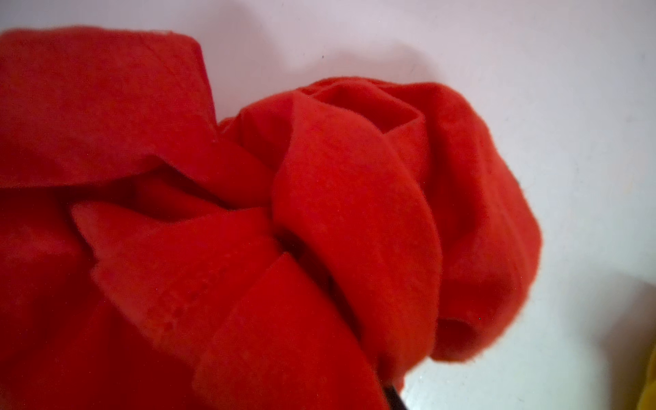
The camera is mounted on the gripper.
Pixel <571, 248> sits 4.9 inches from the camera.
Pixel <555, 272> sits 4.9 inches from the camera.
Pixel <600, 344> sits 4.9 inches from the camera.
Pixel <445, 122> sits 2.9 inches from the camera.
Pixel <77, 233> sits 2.5 inches from the camera.
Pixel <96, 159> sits 2.4 inches from the camera.
